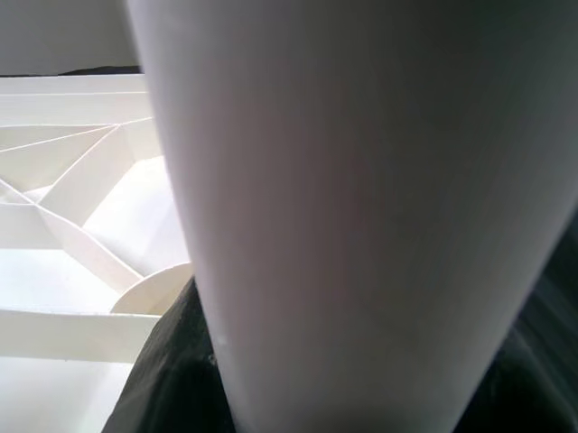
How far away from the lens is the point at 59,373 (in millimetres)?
129

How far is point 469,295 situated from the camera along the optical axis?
2.08 inches

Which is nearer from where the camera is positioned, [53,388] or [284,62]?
[284,62]

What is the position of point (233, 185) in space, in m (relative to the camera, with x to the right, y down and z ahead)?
(-0.008, -0.004, 0.050)

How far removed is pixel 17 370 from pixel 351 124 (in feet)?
0.501

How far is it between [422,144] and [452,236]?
0.54 inches

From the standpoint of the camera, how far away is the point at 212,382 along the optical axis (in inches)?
2.37

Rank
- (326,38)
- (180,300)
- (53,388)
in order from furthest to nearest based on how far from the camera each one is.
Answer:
(53,388)
(180,300)
(326,38)

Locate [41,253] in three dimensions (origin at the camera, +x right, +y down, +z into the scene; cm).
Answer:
(-12.8, 2.2, 18.8)

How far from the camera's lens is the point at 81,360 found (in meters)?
0.133

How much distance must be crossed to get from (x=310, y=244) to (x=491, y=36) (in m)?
0.032

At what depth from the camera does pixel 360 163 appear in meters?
0.044

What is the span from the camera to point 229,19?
4.1 centimetres

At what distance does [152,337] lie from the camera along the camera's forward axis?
66 millimetres

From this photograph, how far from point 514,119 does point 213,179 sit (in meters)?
0.039

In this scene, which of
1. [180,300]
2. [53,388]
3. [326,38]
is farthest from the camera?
[53,388]

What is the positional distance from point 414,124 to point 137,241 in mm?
176

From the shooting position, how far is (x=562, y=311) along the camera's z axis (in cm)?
6.1

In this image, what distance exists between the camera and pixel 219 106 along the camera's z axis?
4.7 centimetres

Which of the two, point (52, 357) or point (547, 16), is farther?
point (52, 357)

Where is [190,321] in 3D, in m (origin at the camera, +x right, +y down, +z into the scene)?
(-0.017, 0.019, 0.063)

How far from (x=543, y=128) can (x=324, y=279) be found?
0.110ft

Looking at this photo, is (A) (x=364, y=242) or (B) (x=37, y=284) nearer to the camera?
(A) (x=364, y=242)
